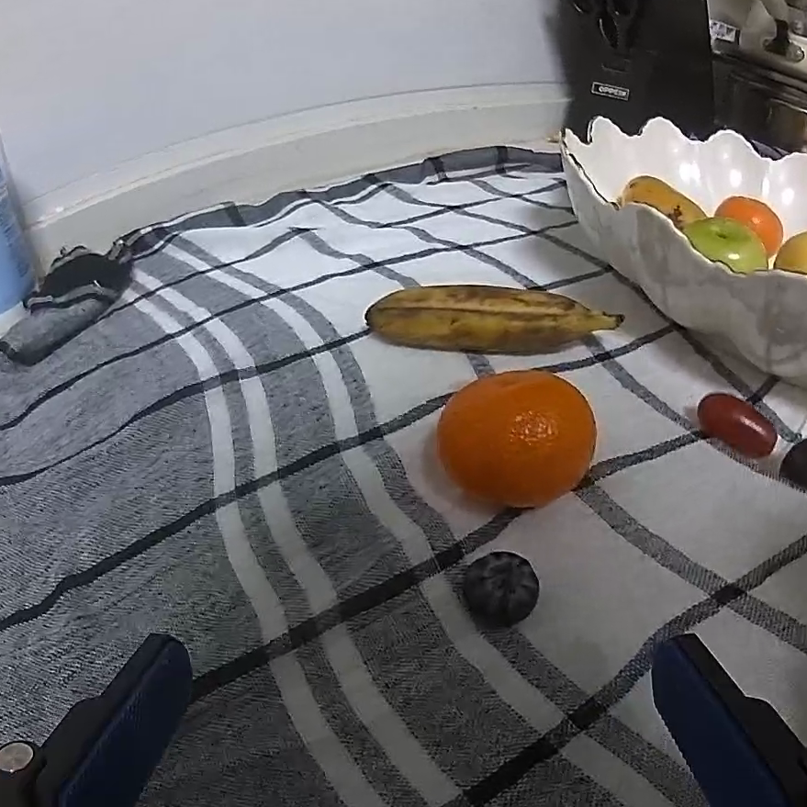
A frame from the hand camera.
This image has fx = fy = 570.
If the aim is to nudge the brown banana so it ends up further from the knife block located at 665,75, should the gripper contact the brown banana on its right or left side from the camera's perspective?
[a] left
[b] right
[b]
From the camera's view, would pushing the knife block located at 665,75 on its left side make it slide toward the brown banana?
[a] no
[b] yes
[a]
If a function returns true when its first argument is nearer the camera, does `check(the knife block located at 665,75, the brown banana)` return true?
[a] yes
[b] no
[b]
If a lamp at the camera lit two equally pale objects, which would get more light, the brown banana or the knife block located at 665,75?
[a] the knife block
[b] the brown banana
[b]
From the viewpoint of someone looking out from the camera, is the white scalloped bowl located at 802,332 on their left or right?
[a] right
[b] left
[a]
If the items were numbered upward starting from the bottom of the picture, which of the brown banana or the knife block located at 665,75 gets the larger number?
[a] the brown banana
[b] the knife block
[b]
